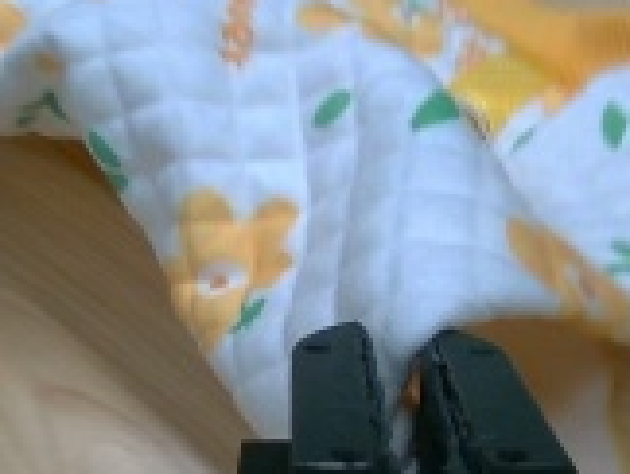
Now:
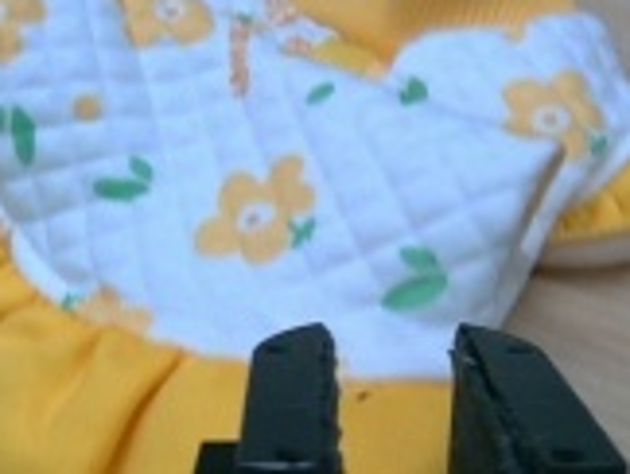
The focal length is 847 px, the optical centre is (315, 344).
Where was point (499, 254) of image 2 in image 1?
moved
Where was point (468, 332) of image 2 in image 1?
on the gripper
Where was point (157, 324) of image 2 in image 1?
moved
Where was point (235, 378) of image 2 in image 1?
out of view
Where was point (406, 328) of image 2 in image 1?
out of view
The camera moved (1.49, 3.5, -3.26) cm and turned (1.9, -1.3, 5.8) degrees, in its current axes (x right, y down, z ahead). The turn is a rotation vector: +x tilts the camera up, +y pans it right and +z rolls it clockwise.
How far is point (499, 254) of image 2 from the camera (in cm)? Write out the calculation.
Same point in image 1: it moved, so can't triangulate
Depth ≈ 17.1 cm
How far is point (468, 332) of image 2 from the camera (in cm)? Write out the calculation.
Same point in image 1: it moves with the camera, so can't triangulate
Depth ≈ 10.4 cm
